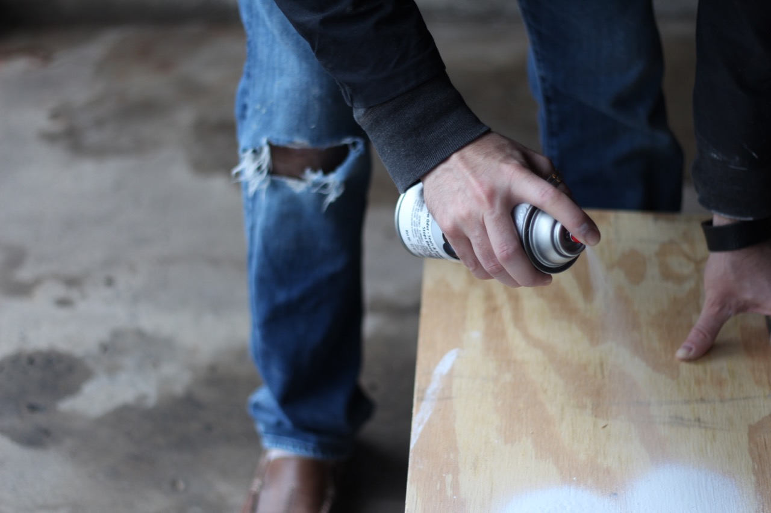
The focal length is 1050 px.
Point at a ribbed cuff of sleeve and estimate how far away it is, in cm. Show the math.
Pixel: (419, 129)
Endpoints: (376, 148), (468, 109)
Span in pixels = √((468 − 376)² + (148 − 109)²) = 100 px
True span ≈ 9.4 cm
Distance from the camera = focal length × true span / span in pixels = 1050 × 9.4 / 100 = 98.7 cm
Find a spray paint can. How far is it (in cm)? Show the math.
Pixel: (526, 224)
Endpoints: (394, 220), (585, 246)
Span in pixels = √((585 − 394)² + (246 − 220)²) = 193 px
True span ≈ 17.2 cm
Distance from the camera = focal length × true span / span in pixels = 1050 × 17.2 / 193 = 93.6 cm
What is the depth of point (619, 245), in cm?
119.3
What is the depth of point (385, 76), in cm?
96.8
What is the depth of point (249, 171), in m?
1.17
